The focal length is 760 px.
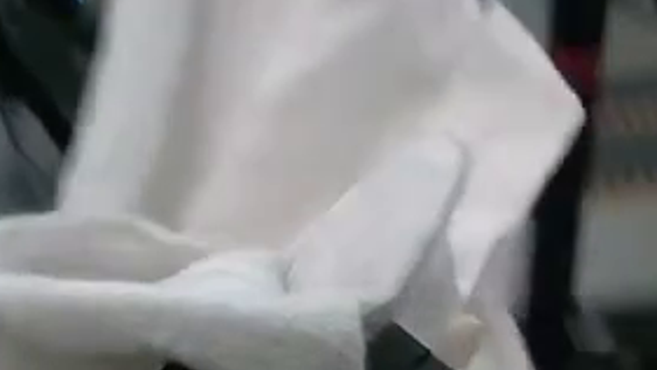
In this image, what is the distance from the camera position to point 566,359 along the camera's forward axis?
0.784 metres

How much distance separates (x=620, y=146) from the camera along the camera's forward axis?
9.102ft

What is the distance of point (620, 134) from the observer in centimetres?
285.2

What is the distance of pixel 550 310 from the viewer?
2.508ft

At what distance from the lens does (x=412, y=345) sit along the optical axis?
0.258ft

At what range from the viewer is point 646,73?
3.389 meters

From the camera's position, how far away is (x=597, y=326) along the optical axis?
81.2cm

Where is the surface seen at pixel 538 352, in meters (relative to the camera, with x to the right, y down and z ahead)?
(0.203, 0.164, 0.790)

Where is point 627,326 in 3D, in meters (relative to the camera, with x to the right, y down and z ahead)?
(0.295, 0.141, 0.815)

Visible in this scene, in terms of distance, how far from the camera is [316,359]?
0.074m

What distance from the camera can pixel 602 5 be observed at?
0.584 m
